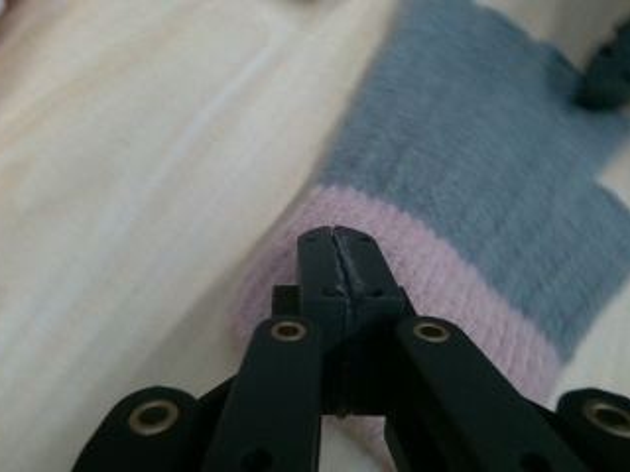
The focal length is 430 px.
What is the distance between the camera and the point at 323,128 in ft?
0.464

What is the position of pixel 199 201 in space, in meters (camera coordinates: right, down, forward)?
(-0.034, -0.010, 0.126)

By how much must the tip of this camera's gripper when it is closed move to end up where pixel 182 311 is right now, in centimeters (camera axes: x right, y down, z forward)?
(-4.1, 1.3, 0.1)

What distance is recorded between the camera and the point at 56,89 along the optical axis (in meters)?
0.128

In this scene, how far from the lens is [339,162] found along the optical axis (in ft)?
0.453

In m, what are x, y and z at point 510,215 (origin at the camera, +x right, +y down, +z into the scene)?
(0.064, -0.007, 0.143)

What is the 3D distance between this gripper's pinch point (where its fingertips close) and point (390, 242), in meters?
0.017

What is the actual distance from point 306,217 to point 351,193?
0.051 ft

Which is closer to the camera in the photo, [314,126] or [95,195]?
[95,195]

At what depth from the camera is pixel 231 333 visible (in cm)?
11.6

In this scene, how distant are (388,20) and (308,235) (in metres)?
0.106

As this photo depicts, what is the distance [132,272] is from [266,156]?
5.3cm

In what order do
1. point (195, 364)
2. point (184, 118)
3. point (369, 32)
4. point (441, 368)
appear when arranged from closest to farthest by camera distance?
point (441, 368)
point (195, 364)
point (184, 118)
point (369, 32)

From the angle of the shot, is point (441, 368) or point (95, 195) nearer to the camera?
point (441, 368)

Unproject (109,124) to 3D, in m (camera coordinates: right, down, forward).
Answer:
(-0.063, -0.034, 0.128)

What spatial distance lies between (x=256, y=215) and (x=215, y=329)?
0.116 feet

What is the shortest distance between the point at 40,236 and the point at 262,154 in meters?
0.068

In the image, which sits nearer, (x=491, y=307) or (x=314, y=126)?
(x=491, y=307)

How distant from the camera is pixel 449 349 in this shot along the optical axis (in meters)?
0.068

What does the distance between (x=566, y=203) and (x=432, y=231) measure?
0.062 m

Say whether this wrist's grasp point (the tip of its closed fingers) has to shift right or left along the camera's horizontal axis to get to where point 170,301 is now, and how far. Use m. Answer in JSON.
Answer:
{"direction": "left", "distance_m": 0.044}

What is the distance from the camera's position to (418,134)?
0.478ft

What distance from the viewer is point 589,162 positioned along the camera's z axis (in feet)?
0.514

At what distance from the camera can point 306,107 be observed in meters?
0.143

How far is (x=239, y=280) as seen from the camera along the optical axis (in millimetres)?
121

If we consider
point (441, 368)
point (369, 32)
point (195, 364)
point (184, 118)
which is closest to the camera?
point (441, 368)

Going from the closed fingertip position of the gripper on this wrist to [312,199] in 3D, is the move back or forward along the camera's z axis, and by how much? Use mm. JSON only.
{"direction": "forward", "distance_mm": 19}
